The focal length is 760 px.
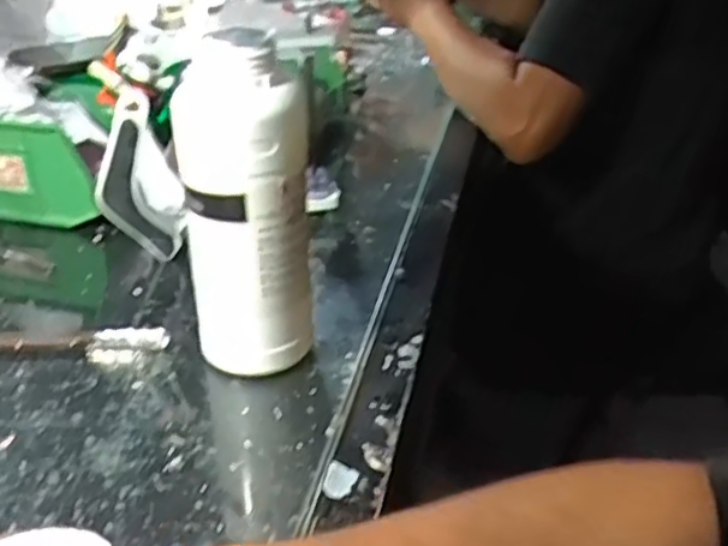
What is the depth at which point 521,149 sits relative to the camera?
0.814 m

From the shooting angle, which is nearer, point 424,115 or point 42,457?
point 42,457

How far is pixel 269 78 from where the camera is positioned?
378mm

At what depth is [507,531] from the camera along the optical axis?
26.5cm

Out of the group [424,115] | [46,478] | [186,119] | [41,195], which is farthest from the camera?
[424,115]

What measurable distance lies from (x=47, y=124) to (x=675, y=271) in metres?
0.797

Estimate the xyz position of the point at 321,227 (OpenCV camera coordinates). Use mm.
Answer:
(-35, -37, 624)

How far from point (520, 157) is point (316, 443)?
51.8 cm

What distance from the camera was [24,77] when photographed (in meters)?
0.629

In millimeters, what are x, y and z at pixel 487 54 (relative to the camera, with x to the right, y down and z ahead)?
(133, -236, 837)

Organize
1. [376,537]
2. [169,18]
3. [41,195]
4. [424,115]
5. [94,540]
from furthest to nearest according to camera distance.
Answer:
[169,18] → [424,115] → [41,195] → [94,540] → [376,537]

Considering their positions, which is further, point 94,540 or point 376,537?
point 94,540

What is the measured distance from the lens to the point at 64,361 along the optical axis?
18.40 inches

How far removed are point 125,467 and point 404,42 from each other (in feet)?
3.028

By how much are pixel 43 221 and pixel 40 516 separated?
1.083 ft

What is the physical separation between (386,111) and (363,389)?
671 mm

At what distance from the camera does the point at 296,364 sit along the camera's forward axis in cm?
45.2

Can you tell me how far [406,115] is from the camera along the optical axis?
3.385ft

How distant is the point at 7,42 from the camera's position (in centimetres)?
72.7

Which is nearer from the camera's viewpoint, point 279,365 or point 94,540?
point 94,540

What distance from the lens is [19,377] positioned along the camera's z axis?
447mm

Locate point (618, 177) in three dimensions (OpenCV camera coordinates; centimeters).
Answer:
(29.0, -11.0, 89.1)

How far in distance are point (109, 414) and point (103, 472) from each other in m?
0.045
